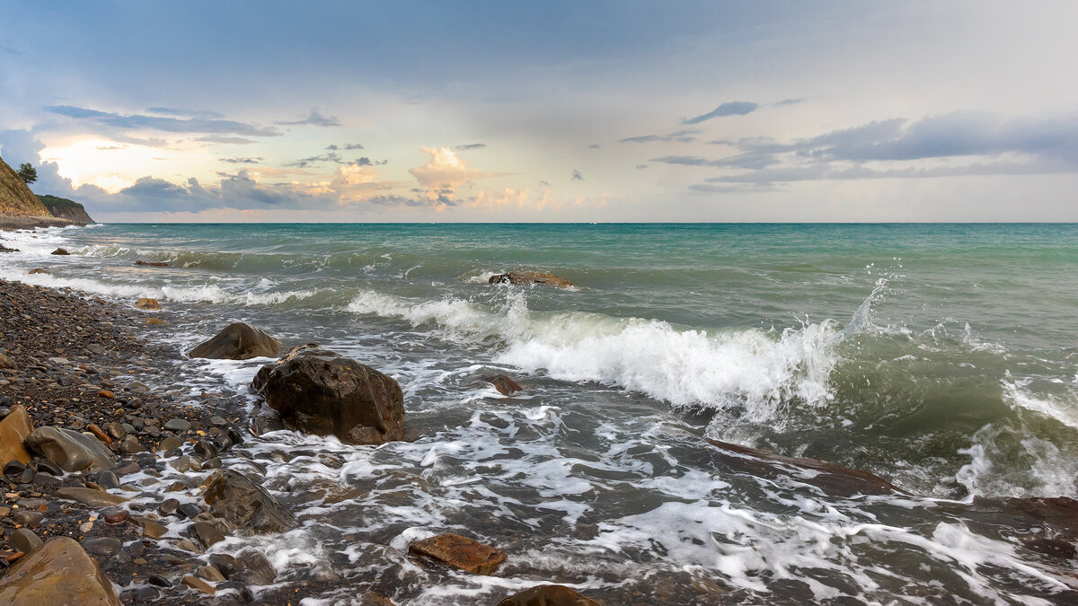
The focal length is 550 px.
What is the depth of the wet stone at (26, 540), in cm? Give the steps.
Edges: (12, 532), (36, 550)
Actual size ~ 16.2 cm
Apparent size = sqrt((36 - 12)**2 + (550 - 532)**2) = 30 px
Distance from the camera = focal length * actual size / apparent size = 550 * 16.2 / 30 = 297.0 cm
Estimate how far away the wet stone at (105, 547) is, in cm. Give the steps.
Edges: (83, 545), (122, 545)
Actual size ~ 23.2 cm
Apparent size = 122 - 83 = 39 px
Distance from the camera = focal length * actual size / apparent size = 550 * 23.2 / 39 = 327.2 cm
